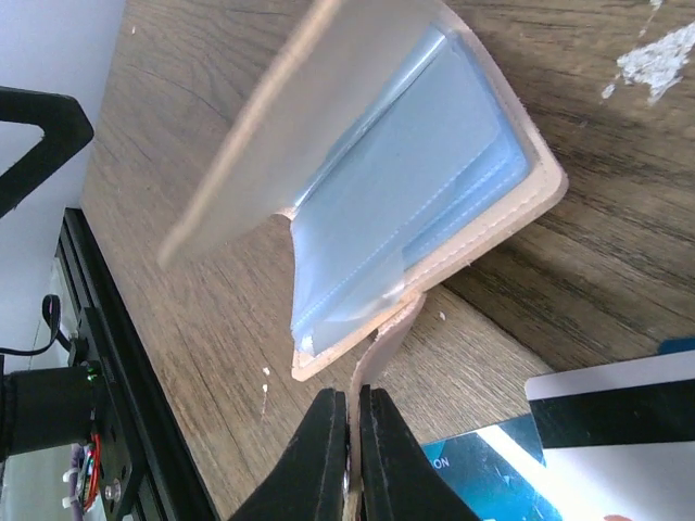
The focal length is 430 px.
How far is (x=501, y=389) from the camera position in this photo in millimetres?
123

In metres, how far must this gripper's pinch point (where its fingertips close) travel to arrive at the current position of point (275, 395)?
0.11

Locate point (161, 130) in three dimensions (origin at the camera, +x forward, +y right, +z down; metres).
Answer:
(0.330, -0.144, -0.102)

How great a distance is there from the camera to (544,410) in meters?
0.11

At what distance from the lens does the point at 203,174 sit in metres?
0.27

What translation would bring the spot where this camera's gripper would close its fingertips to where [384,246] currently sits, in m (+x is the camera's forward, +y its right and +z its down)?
(0.018, 0.009, -0.038)

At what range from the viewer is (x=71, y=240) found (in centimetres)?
52.0

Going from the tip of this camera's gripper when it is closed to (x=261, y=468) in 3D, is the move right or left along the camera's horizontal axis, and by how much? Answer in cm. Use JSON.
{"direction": "left", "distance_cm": 4.2}

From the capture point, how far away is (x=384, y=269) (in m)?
0.11

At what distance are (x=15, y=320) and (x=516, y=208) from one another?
0.72 metres

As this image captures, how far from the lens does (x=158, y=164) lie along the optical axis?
329 millimetres

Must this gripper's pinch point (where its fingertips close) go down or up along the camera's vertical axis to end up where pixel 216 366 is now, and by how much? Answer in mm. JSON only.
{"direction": "down", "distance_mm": 26}

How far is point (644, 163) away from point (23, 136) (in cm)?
58.8

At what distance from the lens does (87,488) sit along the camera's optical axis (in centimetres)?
32.9

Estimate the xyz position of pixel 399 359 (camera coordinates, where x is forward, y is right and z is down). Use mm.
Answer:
(150, 19, 35)

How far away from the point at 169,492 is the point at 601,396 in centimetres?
26.5

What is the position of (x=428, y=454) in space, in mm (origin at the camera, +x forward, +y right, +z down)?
(138, 27, 64)

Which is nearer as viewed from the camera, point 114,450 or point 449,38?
point 449,38

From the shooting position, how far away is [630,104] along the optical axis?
10.5 cm

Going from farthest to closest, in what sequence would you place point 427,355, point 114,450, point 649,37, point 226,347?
point 114,450, point 226,347, point 427,355, point 649,37

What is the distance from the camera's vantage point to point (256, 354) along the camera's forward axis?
0.21 meters

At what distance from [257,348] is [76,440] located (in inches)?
9.33

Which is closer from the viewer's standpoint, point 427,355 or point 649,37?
point 649,37

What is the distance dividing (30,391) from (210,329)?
0.583ft

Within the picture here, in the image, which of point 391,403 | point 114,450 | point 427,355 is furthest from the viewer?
point 114,450

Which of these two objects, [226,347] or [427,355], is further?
[226,347]

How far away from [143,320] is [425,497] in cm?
31.8
